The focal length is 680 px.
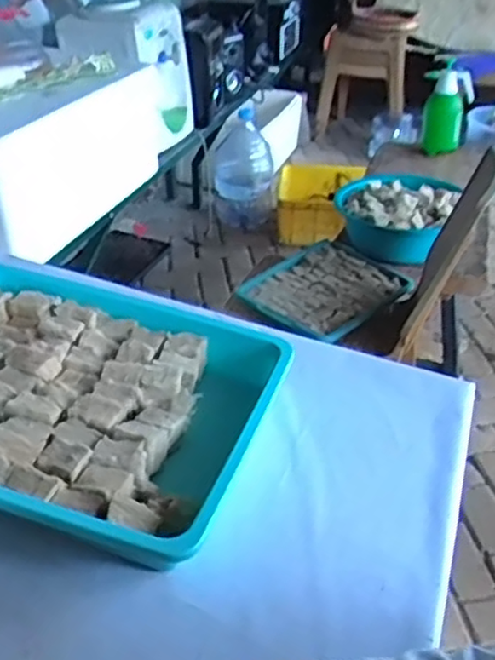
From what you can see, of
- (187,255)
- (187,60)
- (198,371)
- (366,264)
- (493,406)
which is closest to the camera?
(198,371)

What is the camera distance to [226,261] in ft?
8.06

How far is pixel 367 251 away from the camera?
5.255ft

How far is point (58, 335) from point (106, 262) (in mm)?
1823

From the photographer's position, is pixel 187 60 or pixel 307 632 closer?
pixel 307 632

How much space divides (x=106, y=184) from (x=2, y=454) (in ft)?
6.73

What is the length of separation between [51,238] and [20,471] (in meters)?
2.24

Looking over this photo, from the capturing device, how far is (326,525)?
524 mm

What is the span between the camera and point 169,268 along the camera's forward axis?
2374mm

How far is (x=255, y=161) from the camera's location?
2.53 metres

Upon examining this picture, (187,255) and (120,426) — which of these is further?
(187,255)

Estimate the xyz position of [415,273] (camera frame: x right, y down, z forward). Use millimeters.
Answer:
(405, -136, 1636)

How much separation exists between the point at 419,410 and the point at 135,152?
186.7 centimetres

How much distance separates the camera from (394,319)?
1609 millimetres

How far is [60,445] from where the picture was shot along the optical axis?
52.4 cm

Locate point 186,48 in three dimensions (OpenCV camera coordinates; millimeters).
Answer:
(-188, -862, 2107)

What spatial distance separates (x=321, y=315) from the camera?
4.539 feet

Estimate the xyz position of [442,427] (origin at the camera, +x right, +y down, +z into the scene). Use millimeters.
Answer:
(180, 90, 622)

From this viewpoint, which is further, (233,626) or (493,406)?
(493,406)

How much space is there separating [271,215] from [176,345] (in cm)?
212.7

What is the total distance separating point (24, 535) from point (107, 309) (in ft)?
0.81

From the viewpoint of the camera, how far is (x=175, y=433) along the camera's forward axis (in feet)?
1.83

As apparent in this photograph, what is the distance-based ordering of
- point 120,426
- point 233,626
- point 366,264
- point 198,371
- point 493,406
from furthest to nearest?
point 493,406 → point 366,264 → point 198,371 → point 120,426 → point 233,626
